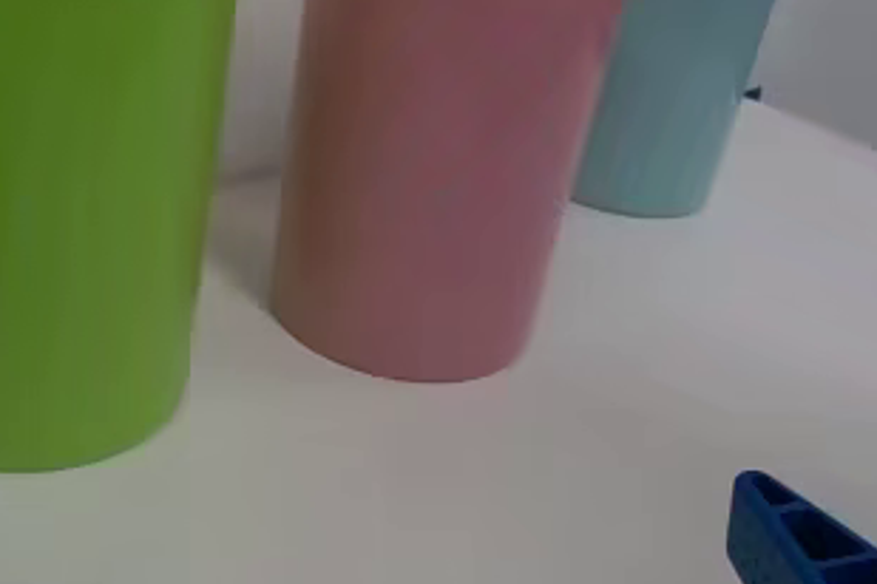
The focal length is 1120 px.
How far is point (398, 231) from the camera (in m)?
0.537
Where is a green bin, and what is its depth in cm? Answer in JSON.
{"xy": [29, 168], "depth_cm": 40.5}
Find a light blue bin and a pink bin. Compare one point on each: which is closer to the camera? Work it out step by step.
Light blue bin: pixel (671, 43), depth ≈ 74.6 cm
Pink bin: pixel (441, 126), depth ≈ 51.0 cm
Compare the depths: 51.0 < 74.6
Answer: pink bin
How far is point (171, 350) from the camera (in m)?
0.493
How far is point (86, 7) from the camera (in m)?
0.380
